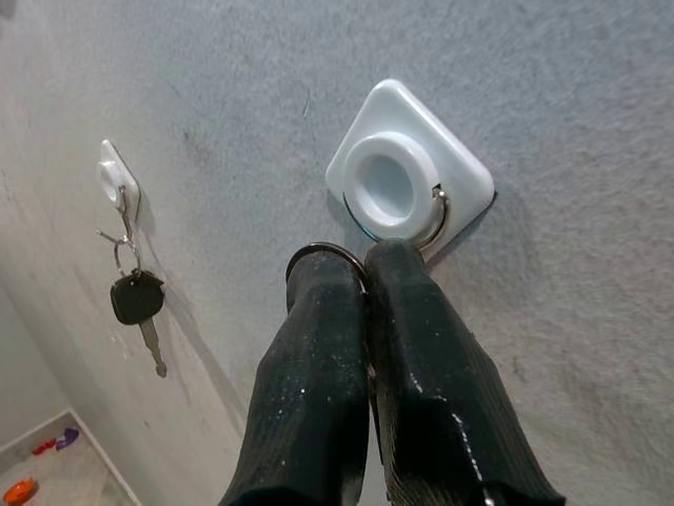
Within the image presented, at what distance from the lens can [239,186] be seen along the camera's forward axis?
0.173 m

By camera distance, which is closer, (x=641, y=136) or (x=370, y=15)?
(x=641, y=136)

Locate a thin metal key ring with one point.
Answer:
(315,248)

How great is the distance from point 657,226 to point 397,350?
0.187ft

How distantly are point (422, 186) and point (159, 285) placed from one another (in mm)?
237

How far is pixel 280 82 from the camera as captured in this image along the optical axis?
5.23 inches

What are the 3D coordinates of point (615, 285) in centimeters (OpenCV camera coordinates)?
(5.9, 0.9, 8.8)

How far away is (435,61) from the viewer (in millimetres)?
95

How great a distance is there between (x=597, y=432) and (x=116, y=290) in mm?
267

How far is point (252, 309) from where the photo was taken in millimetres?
207

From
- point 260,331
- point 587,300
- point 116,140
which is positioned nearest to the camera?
point 587,300

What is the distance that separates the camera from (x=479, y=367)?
6.6cm

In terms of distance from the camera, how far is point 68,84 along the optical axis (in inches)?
10.55

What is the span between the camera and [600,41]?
0.072 m

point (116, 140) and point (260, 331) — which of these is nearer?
point (260, 331)

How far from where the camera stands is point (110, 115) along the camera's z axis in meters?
0.240

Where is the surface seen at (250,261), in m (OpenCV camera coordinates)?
(-0.039, 0.008, 0.191)

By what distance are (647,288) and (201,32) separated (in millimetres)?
156
